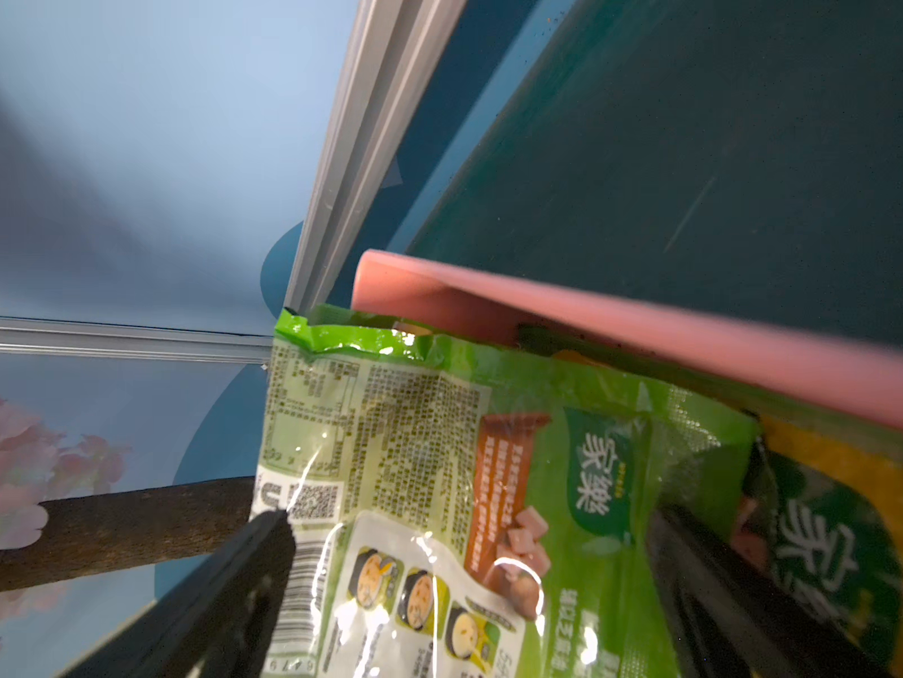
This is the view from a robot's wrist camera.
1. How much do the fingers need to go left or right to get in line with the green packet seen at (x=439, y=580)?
Should be 0.010 meters left.
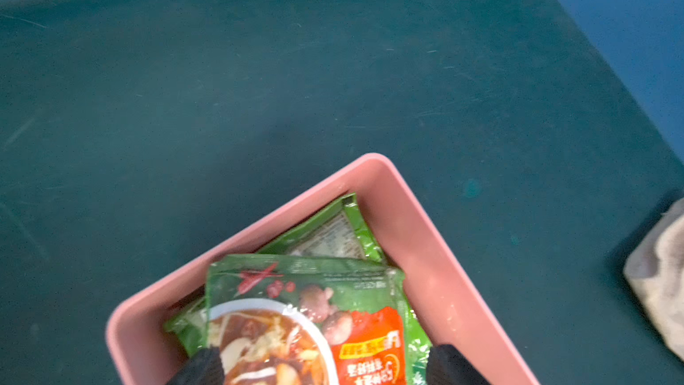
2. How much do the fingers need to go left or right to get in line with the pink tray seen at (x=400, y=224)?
Should be 0.045 meters right.
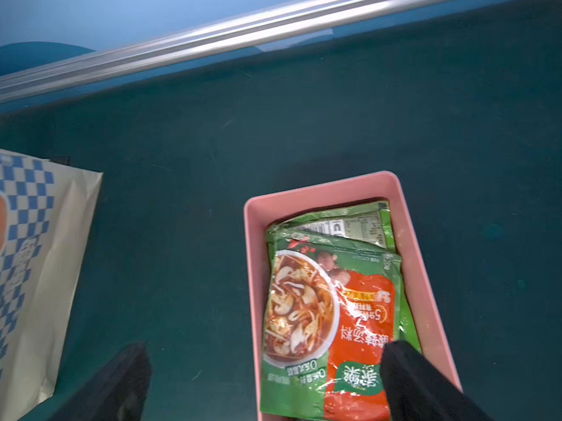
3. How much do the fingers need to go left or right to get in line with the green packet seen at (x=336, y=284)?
Should be 0.073 meters right.
